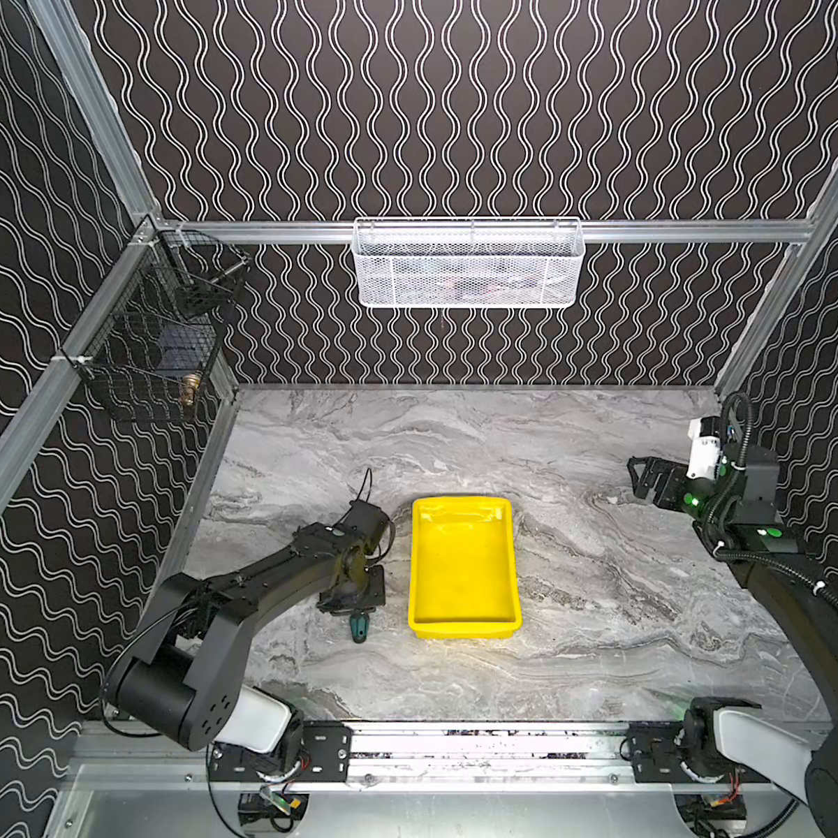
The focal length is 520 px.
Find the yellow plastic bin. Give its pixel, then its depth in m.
(465, 575), 0.927 m
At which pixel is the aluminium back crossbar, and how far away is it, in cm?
(170, 233), 93.1 cm
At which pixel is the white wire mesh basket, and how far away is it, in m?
(428, 263), 0.614 m
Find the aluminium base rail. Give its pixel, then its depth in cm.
(387, 757), 77.1 cm
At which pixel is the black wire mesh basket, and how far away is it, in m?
(160, 341), 0.925 m
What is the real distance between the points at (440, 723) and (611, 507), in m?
0.508
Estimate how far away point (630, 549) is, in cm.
97.3
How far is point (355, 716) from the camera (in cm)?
79.6
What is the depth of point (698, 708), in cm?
69.7
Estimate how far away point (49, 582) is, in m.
0.715
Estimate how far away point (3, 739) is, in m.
0.638
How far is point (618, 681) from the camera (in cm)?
82.9
